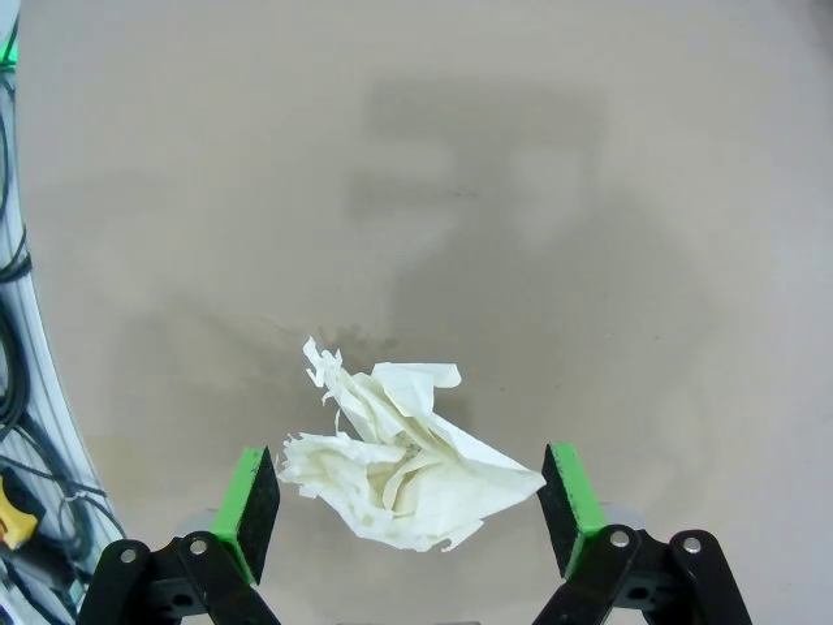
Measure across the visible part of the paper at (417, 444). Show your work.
Actual size ≈ 5.8 cm
Opposite edges: (399, 547), (432, 365)
Size in the image = √((432 − 399)² + (547 − 365)²) = 185 px
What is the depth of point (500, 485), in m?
0.12
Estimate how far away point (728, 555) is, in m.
0.18
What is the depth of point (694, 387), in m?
0.16
